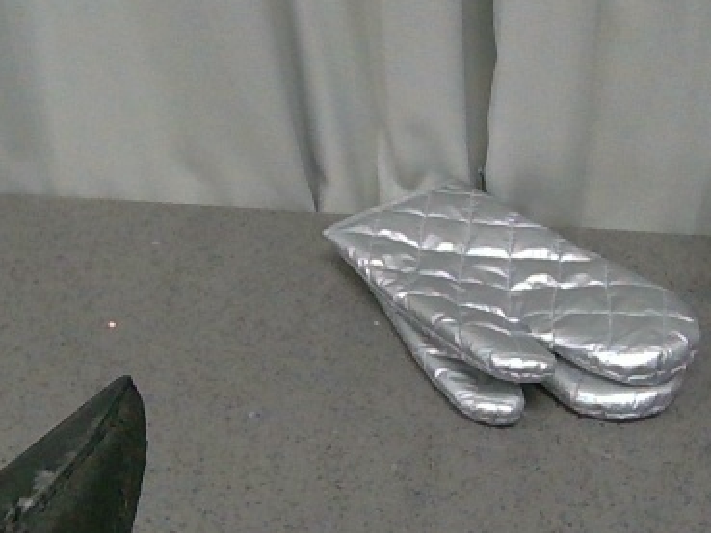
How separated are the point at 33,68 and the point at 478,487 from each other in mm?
501

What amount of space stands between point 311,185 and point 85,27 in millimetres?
227

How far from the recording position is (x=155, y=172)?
70.1 centimetres

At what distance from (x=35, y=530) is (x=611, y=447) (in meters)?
0.448

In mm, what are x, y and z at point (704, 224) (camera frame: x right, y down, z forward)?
(310, -38, 670)

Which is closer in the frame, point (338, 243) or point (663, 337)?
point (663, 337)

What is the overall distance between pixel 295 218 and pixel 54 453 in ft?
2.033

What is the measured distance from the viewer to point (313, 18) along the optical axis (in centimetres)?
61.0

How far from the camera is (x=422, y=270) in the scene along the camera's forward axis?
56.8 centimetres

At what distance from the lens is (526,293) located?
1.812 ft

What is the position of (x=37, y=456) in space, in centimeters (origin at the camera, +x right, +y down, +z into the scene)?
(-3.3, 2.0, 8.2)

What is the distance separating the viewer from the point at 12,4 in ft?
2.055

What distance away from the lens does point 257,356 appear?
1.767ft

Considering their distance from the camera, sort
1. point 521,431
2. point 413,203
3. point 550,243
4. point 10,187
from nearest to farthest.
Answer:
point 521,431
point 550,243
point 413,203
point 10,187

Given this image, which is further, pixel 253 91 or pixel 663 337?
pixel 253 91

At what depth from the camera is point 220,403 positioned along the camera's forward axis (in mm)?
500

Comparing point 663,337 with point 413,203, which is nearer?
point 663,337

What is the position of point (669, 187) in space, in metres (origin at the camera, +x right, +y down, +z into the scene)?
(0.273, -0.069, 0.657)

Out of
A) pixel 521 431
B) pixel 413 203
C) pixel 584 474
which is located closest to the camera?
pixel 584 474

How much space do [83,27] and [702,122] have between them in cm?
51.2

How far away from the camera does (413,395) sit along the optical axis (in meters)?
0.509

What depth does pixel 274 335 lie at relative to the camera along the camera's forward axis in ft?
1.834

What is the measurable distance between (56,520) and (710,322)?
1.909 feet
